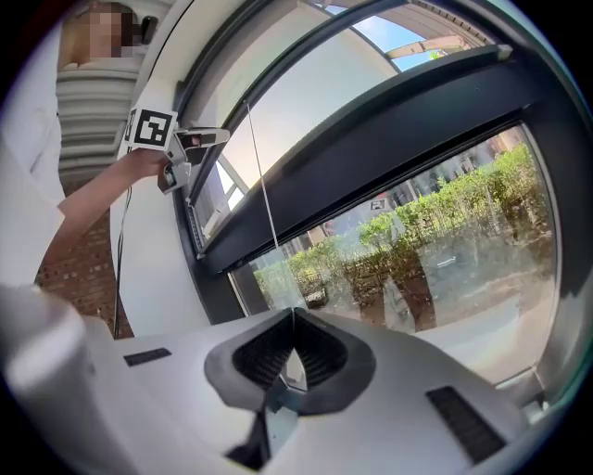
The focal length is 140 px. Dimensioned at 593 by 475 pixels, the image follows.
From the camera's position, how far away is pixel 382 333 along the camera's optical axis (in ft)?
0.205

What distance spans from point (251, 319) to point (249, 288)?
466mm

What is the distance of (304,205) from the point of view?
18.7 cm

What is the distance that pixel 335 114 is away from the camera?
0.123 m

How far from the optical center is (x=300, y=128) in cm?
45.5

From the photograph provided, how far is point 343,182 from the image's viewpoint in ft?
0.504

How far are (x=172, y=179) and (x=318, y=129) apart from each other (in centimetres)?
27.0

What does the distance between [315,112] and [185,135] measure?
0.453 m

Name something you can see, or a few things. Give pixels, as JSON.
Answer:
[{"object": "thin pull cord", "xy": [265, 197]}]

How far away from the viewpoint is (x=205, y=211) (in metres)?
0.490

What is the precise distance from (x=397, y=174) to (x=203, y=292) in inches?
22.51

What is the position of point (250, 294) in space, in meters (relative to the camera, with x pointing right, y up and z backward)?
(-0.176, -0.210, -0.501)

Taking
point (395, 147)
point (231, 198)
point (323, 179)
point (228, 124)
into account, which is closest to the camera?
point (395, 147)

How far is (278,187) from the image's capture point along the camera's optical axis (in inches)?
7.90

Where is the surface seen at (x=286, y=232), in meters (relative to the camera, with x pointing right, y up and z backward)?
(-0.019, 0.013, -0.261)

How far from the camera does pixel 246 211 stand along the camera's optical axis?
246mm

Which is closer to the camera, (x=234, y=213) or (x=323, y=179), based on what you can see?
(x=323, y=179)

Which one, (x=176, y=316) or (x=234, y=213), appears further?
(x=176, y=316)
